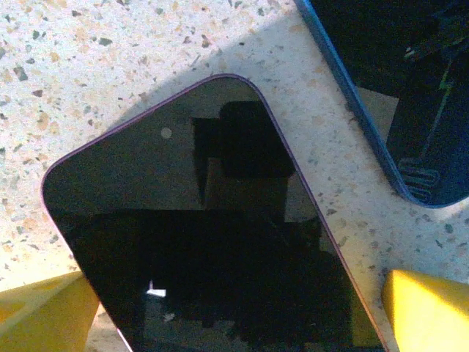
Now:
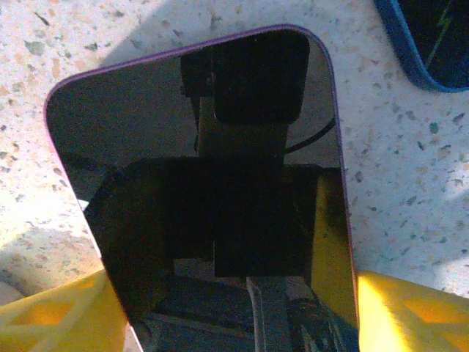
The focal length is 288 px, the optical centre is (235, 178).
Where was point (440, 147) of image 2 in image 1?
[457, 245]
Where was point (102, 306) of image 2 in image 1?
on the gripper
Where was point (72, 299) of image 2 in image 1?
on the gripper
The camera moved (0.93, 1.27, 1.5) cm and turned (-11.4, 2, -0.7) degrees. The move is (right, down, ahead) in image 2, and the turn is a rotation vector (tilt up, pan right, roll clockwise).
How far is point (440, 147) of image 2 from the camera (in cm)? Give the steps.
Match in image 1: (457, 245)
Lens distortion: small
Without the rotation = (457, 245) rotated by (11.4, -2, 0.7) degrees = (435, 188)
Disparity in y = 188 - 147 = 41 px
Pixels from centre = 188 - 178 = 10 px
Depth = (focal length * move down - pixels from centre * move ahead) / disparity = (288 * 1.27 - 10 * 1.5) / 41 = (365.76 - 15) / 41 = 350.76 / 41 = 8.6 cm
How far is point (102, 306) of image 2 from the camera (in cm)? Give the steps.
Match in image 1: it moves with the camera, so can't triangulate
Depth ~ 7.3 cm
